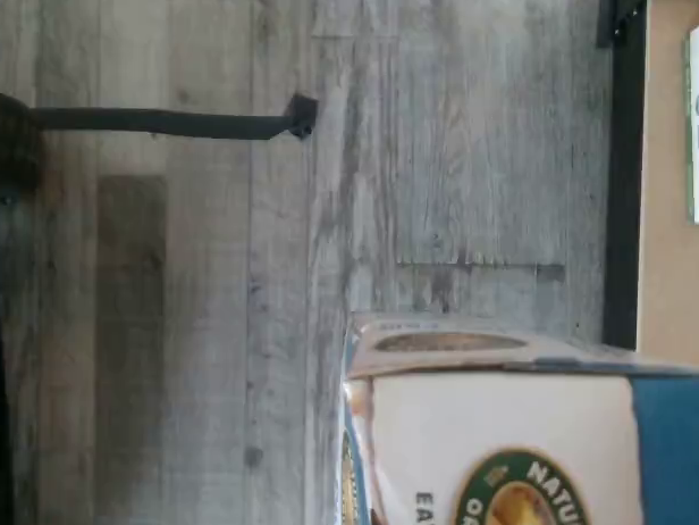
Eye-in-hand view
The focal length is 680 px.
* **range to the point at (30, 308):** 55 cm
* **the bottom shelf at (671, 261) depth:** 45 cm
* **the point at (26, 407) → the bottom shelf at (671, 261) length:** 49 cm
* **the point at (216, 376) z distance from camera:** 54 cm
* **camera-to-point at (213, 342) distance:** 54 cm
